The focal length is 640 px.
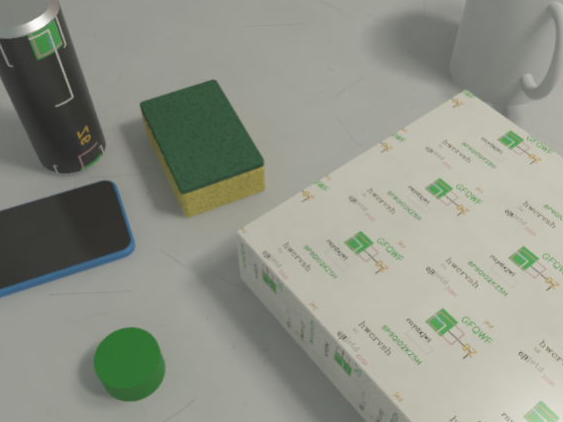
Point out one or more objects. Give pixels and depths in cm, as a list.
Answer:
- sponge [203, 148]: 46.3 cm
- cylinder [130, 364]: 37.3 cm
- phone [19, 248]: 44.1 cm
- mug [521, 17]: 47.0 cm

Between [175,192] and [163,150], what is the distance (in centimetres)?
3.2

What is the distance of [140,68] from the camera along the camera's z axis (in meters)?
0.57

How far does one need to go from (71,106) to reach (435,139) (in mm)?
252

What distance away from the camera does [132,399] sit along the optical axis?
1.241 ft

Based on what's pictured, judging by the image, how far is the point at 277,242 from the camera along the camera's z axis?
384 mm

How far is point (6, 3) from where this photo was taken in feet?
1.32

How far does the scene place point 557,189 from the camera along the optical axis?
407mm

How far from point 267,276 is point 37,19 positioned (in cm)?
21.1

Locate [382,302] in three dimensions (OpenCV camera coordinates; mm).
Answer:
(57, 52, 358)

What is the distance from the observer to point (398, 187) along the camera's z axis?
41.0cm

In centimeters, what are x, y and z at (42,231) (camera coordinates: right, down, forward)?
(-17.0, 1.5, 45.0)

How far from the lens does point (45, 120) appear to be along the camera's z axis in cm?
44.4

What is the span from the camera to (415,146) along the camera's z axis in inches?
16.98
